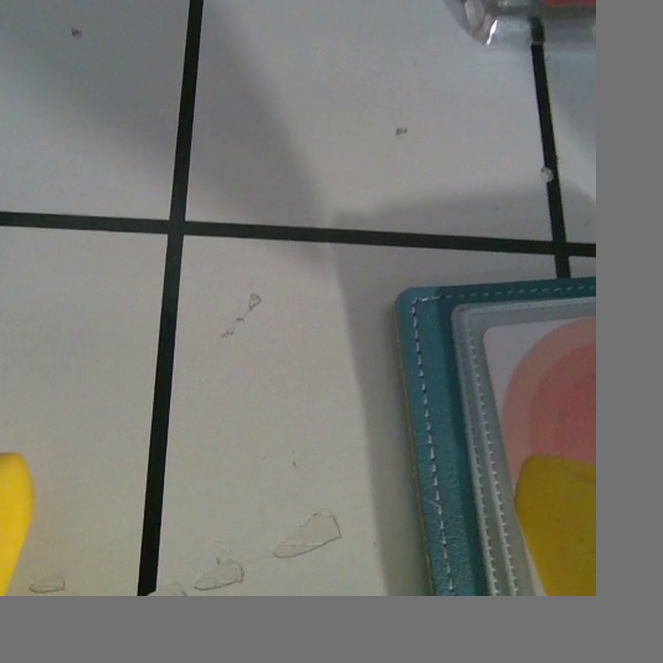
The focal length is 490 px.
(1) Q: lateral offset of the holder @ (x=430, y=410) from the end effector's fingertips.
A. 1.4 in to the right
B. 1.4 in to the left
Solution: A. 1.4 in to the right
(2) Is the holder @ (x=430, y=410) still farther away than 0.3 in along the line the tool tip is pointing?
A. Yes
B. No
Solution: A. Yes
